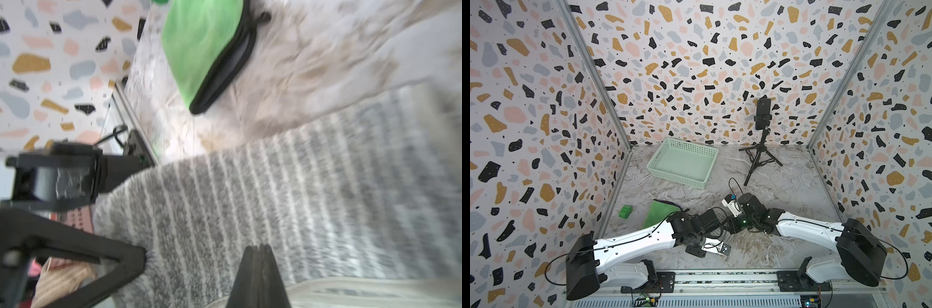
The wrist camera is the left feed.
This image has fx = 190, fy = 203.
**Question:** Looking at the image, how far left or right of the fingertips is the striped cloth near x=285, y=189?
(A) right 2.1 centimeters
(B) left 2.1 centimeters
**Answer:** (A)

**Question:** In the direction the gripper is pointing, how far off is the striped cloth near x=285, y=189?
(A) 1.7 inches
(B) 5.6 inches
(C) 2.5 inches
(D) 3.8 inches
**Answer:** (C)

